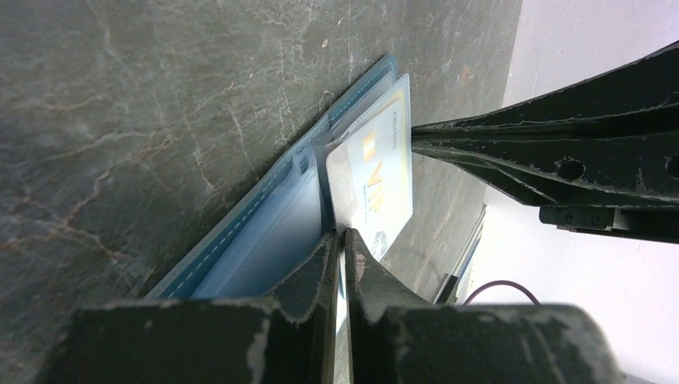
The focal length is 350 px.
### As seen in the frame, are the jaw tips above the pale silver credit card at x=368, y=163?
No.

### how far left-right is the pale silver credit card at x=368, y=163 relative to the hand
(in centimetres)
About 1.2 cm right.

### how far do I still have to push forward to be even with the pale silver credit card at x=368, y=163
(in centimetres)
About 1.9 cm, forward only.

